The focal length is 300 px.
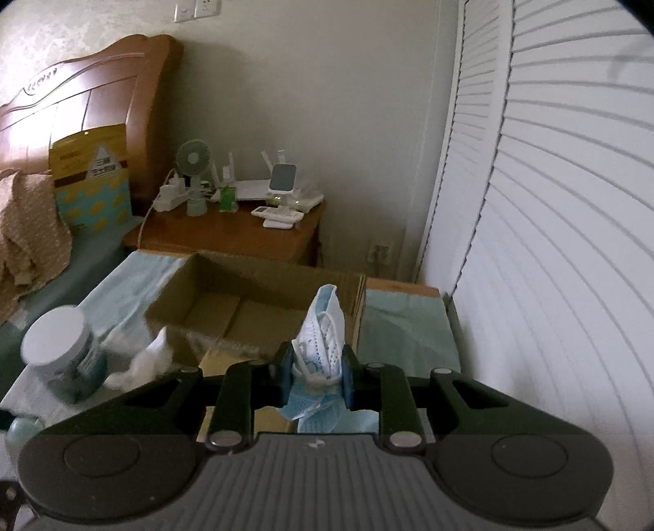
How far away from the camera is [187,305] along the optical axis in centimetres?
37.6

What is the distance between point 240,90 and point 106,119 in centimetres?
48.2

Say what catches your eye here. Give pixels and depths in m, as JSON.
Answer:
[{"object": "bed headboard", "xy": [85, 106], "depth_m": 0.736}, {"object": "folded blue-and-white face mask", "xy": [324, 334], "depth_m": 0.136}, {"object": "nightstand", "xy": [232, 233], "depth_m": 0.718}, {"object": "open cardboard box", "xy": [229, 297], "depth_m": 0.409}]

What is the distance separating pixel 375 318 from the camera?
0.402m

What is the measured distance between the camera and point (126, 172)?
0.745m

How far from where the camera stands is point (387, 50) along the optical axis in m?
0.673

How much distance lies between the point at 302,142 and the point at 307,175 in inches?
4.31

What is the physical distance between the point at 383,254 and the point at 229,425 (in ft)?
3.331

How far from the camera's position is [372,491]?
0.040 meters

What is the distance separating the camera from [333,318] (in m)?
0.141

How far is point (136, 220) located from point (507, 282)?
3.093ft

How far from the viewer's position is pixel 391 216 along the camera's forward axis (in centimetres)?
95.8

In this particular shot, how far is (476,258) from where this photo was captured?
397 mm

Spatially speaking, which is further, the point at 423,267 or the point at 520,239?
the point at 423,267

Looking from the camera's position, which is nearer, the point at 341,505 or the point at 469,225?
the point at 341,505

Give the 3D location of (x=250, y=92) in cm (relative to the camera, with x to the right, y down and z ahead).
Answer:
(-20.9, -58.5, 80.4)

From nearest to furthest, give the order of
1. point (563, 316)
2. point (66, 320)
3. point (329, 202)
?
point (563, 316)
point (66, 320)
point (329, 202)

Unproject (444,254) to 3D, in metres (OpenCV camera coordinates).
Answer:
(0.305, -0.063, 0.687)
